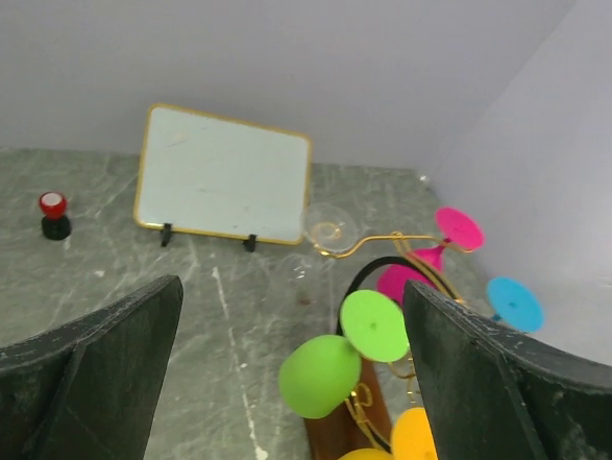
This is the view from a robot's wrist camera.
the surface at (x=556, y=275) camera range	82.6 centimeters
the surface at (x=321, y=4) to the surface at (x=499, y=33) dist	38.2 centimeters
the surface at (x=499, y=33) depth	80.3 centimeters
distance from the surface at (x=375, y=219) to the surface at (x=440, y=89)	31.0 centimeters
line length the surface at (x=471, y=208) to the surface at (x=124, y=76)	80.9 centimeters
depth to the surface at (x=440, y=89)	88.3 centimeters
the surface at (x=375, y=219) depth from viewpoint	92.1 centimeters
